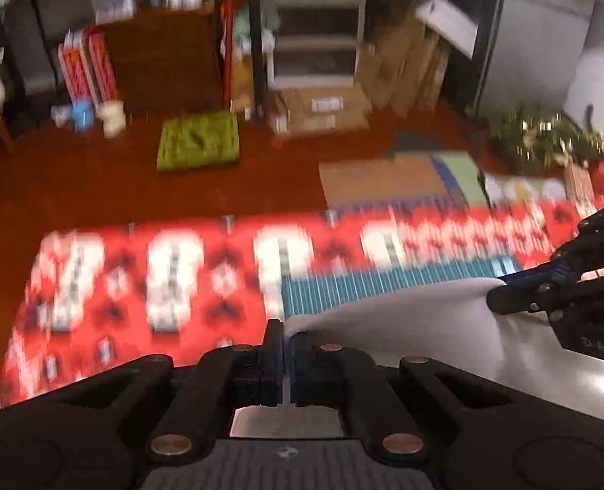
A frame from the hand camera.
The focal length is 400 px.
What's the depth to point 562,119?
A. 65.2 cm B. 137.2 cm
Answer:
B.
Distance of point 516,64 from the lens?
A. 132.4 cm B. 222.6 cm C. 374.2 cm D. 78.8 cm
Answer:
A.
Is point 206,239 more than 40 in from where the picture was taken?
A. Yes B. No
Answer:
B.
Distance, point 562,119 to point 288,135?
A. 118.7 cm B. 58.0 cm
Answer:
A.
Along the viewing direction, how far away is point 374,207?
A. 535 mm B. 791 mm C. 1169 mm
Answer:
C.
